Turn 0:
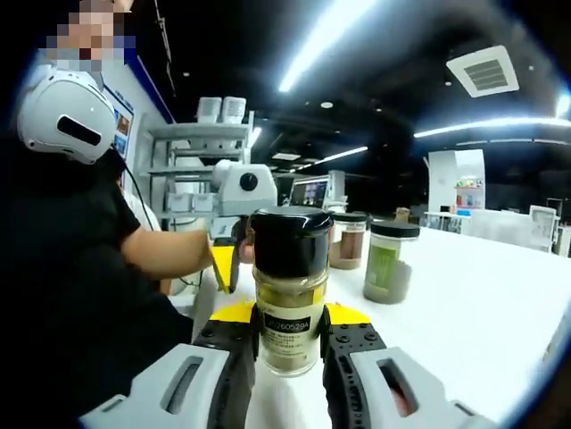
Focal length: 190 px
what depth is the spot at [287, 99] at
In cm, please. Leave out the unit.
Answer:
283.2
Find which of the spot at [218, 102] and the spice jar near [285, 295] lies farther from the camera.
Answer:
spot at [218, 102]
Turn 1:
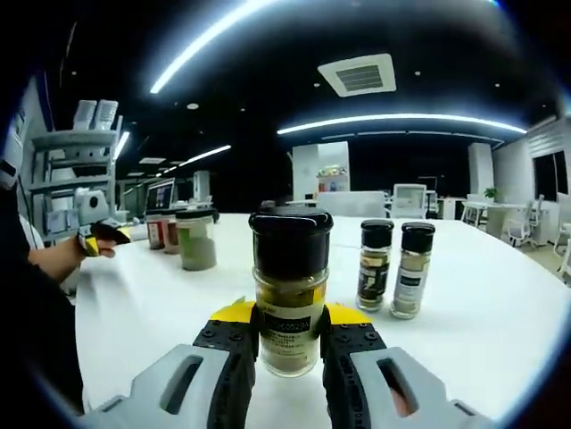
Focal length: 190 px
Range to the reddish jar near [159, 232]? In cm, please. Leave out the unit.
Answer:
46.9
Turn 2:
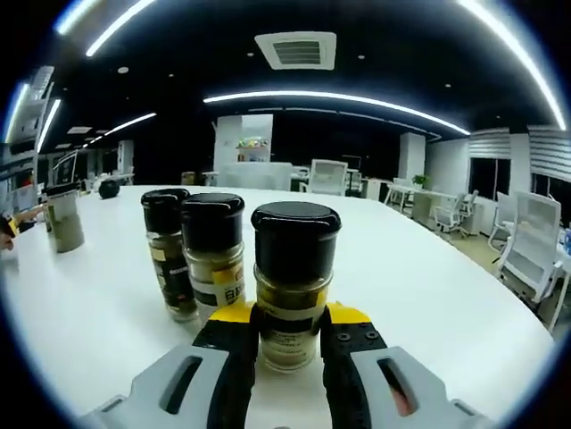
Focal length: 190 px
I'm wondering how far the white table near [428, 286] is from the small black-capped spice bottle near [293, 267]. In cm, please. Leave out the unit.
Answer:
24.7
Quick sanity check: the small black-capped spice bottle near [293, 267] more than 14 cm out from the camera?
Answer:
no
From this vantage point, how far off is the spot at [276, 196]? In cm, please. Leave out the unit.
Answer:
84.6
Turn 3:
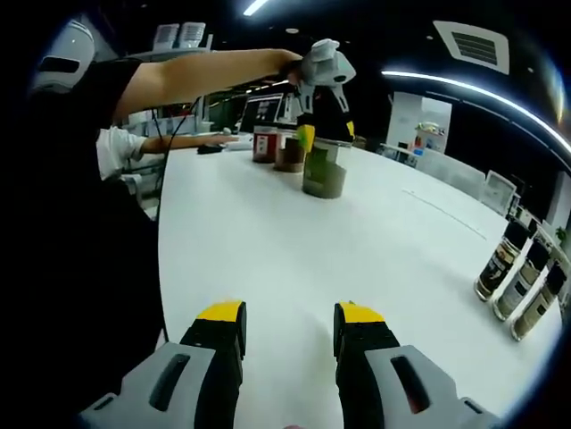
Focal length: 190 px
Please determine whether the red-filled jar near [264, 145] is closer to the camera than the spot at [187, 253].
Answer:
no
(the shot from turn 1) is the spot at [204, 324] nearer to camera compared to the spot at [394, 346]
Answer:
no
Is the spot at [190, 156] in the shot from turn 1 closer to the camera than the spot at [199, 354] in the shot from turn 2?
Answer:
no
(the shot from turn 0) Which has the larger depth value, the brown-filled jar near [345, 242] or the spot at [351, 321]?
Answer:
brown-filled jar near [345, 242]
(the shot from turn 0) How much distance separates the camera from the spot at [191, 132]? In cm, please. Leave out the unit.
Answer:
215.1
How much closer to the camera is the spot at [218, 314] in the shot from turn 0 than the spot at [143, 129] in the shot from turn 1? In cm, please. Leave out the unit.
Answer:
280.7
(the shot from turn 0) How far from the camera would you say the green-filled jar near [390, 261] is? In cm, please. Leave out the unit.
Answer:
23.9
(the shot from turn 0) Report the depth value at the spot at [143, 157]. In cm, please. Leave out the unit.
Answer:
183.0
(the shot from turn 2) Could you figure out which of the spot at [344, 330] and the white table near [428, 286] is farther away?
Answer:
white table near [428, 286]
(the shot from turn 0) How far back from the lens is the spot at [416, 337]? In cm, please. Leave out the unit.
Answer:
15.1
